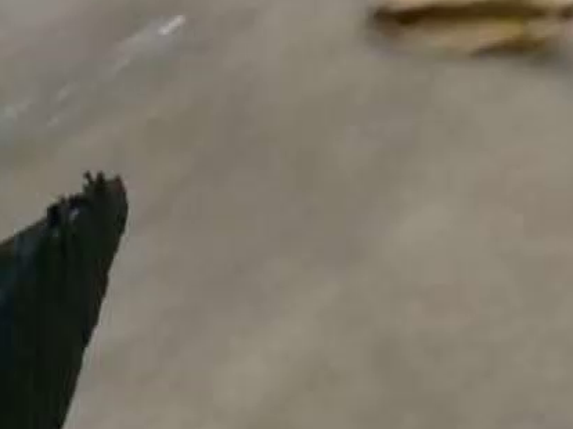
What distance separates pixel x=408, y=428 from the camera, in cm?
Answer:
37.7 cm or so.
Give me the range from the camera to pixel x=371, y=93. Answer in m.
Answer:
0.567 m.
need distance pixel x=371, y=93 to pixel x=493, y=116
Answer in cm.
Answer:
My estimate is 10.3 cm.
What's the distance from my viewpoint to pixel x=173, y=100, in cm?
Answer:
Close to 55.3 cm.
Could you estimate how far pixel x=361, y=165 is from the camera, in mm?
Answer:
Its depth is about 511 mm.
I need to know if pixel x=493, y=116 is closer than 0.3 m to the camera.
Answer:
No
